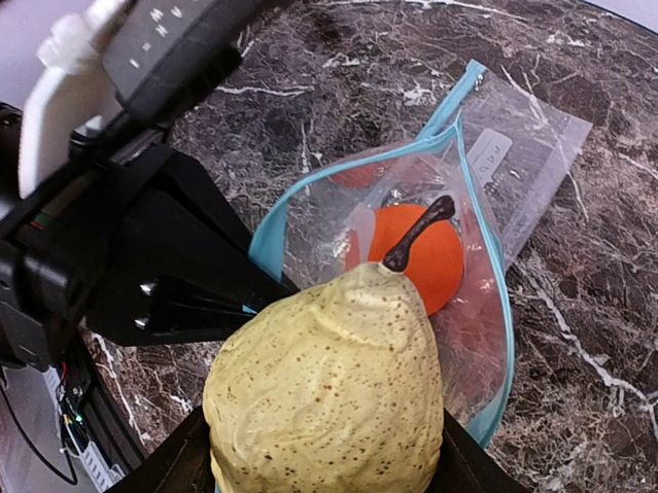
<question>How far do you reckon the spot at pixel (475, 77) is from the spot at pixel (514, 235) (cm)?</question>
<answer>About 15.5 cm.</answer>
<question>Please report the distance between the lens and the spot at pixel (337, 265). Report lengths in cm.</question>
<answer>About 28.8 cm.</answer>
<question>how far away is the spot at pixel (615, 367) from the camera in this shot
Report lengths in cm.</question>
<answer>About 18.6 cm.</answer>
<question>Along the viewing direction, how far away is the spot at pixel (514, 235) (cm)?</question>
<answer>About 24.3 cm.</answer>
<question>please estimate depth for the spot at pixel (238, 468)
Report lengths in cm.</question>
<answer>About 6.2 cm.</answer>
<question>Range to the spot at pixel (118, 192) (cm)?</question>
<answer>About 9.0 cm.</answer>
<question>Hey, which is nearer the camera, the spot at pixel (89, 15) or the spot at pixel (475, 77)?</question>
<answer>The spot at pixel (89, 15).</answer>
